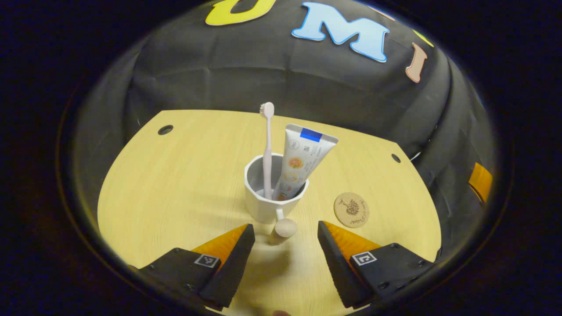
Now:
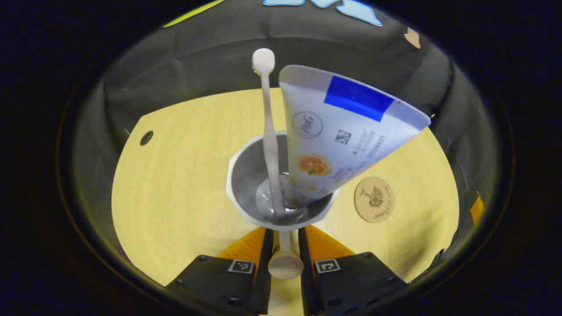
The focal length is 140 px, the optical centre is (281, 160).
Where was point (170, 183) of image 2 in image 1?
[182, 169]
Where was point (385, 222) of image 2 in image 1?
[361, 228]
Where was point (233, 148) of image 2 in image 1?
[244, 155]
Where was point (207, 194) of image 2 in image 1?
[215, 183]
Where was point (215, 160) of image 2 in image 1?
[228, 160]
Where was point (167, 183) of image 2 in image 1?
[178, 168]
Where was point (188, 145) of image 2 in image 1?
[206, 145]
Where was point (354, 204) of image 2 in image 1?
[334, 210]
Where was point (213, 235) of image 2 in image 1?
[212, 217]
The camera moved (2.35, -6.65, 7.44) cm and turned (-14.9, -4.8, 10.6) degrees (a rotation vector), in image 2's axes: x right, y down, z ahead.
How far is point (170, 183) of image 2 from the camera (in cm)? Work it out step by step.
In image 1: (182, 169)
Lens distortion: too large to triangulate
Depth by eye ≈ 23.6 cm
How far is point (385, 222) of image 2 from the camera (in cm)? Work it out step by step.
In image 1: (361, 228)
Lens distortion: too large to triangulate
Depth by eye ≈ 18.9 cm
